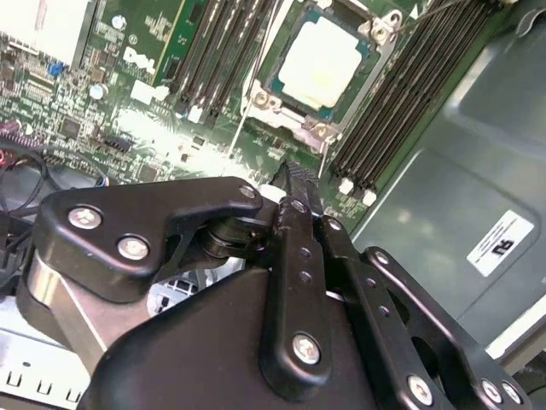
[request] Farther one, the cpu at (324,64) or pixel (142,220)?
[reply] the cpu at (324,64)
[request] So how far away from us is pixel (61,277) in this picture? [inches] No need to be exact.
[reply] 3 inches
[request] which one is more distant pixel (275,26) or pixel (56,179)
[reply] pixel (56,179)
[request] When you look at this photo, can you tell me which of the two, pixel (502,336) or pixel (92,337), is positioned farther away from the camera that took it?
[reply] pixel (502,336)
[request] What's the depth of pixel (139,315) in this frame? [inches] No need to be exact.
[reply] 3 inches
